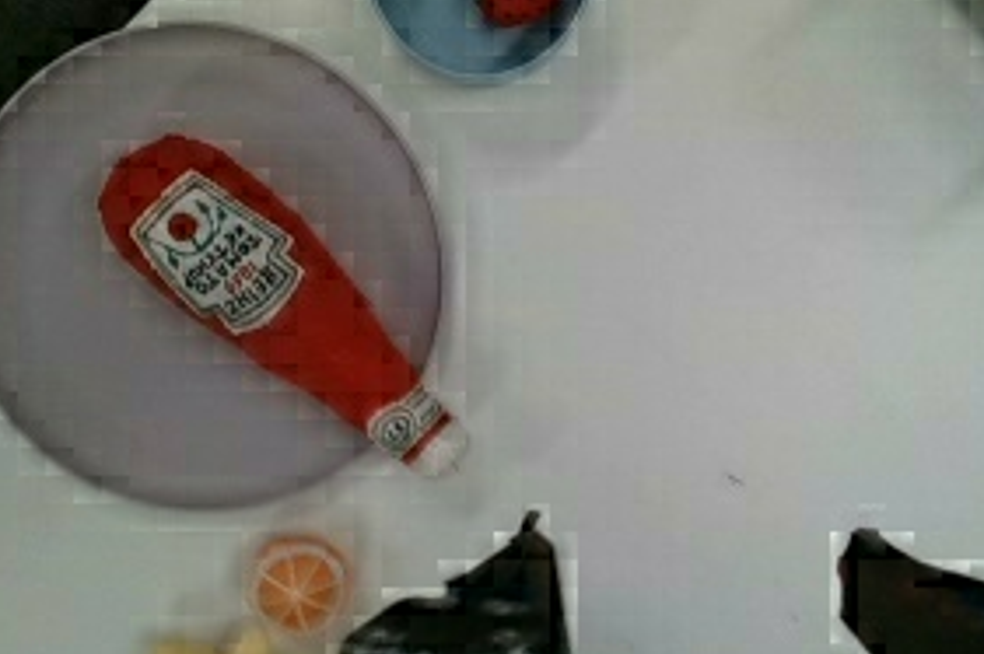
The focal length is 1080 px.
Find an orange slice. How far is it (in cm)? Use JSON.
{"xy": [299, 582], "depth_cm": 54.4}
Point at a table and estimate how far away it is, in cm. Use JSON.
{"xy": [754, 323], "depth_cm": 54.9}
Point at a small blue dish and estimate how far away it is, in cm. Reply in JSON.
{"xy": [439, 33], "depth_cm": 54.4}
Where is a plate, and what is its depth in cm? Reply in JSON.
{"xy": [54, 393], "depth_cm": 53.9}
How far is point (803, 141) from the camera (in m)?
0.551
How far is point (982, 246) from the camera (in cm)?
54.8
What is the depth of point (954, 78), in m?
0.548
